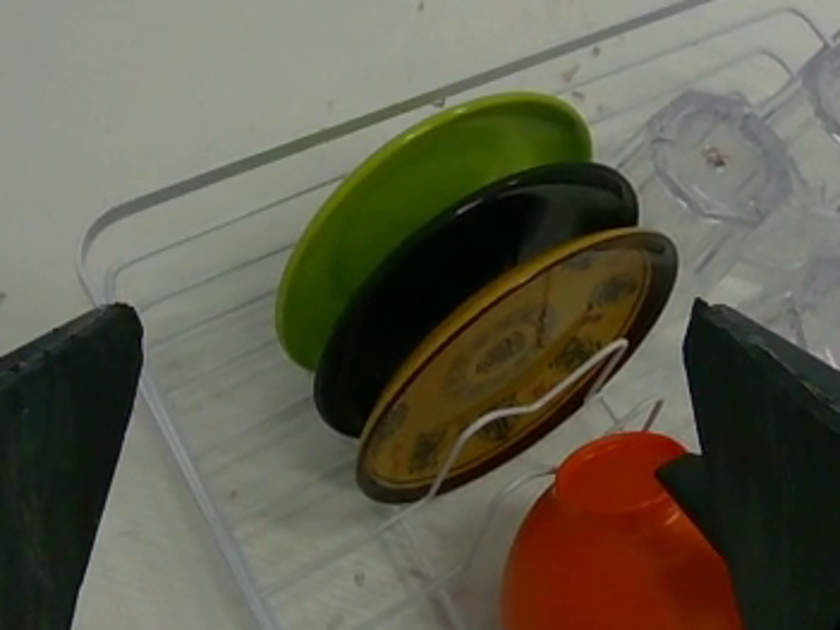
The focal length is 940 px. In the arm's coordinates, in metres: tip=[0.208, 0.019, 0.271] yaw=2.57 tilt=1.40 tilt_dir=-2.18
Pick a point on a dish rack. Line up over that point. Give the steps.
Dish rack: at (374, 600)
Where the gripper would land: (266, 623)
Error right in the image ≈ 0.043 m
Error up in the image ≈ 0.011 m
Image right, in the arm's axes = (cos(yaw), sin(yaw)) = (cos(2.57), sin(2.57)) = (-0.841, 0.541)
Image up, in the arm's axes = (-sin(yaw), cos(yaw)) = (-0.541, -0.841)
Move = error right · image right + error up · image up = 0.043 · (-0.841, 0.541) + 0.011 · (-0.541, -0.841) = (-0.042, 0.014) m
Target = tip + move = (0.208, 0.019) + (-0.042, 0.014) = (0.166, 0.033) m
Distance to move = √((-0.042)² + 0.014²) = 0.044 m
Already lined up (within 0.02 m)? 0.044 ≥ 0.02, so no
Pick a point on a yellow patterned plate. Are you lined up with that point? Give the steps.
Yellow patterned plate: at (592, 293)
Where the gripper would land: (266, 623)
Error right in the image ≈ 0.101 m
Error up in the image ≈ 0.103 m
Image right, in the arm's axes = (cos(yaw), sin(yaw)) = (cos(2.57), sin(2.57)) = (-0.841, 0.541)
Image up, in the arm's axes = (-sin(yaw), cos(yaw)) = (-0.541, -0.841)
Move = error right · image right + error up · image up = 0.101 · (-0.841, 0.541) + 0.103 · (-0.541, -0.841) = (-0.141, -0.032) m
Target = tip + move = (0.208, 0.019) + (-0.141, -0.032) = (0.067, -0.013) m
Distance to move = √((-0.141)² + (-0.032)²) = 0.145 m
Lined up (within 0.02 m)? 0.145 ≥ 0.02, so no
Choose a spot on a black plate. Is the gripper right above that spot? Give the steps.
Black plate: at (539, 209)
Where the gripper would land: (266, 623)
Error right in the image ≈ 0.069 m
Error up in the image ≈ 0.115 m
Image right, in the arm's axes = (cos(yaw), sin(yaw)) = (cos(2.57), sin(2.57)) = (-0.841, 0.541)
Image up, in the arm's axes = (-sin(yaw), cos(yaw)) = (-0.541, -0.841)
Move = error right · image right + error up · image up = 0.069 · (-0.841, 0.541) + 0.115 · (-0.541, -0.841) = (-0.120, -0.059) m
Target = tip + move = (0.208, 0.019) + (-0.120, -0.059) = (0.088, -0.040) m
Distance to move = √((-0.120)² + (-0.059)²) = 0.134 m
Lined up (within 0.02 m)? 0.134 ≥ 0.02, so no
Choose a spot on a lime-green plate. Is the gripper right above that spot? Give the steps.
Lime-green plate: at (496, 137)
Where the gripper would land: (266, 623)
Error right in the image ≈ 0.055 m
Error up in the image ≈ 0.144 m
Image right, in the arm's axes = (cos(yaw), sin(yaw)) = (cos(2.57), sin(2.57)) = (-0.841, 0.541)
Image up, in the arm's axes = (-sin(yaw), cos(yaw)) = (-0.541, -0.841)
Move = error right · image right + error up · image up = 0.055 · (-0.841, 0.541) + 0.144 · (-0.541, -0.841) = (-0.124, -0.091) m
Target = tip + move = (0.208, 0.019) + (-0.124, -0.091) = (0.084, -0.072) m
Distance to move = √((-0.124)² + (-0.091)²) = 0.154 m
Lined up (within 0.02 m)? 0.154 ≥ 0.02, so no
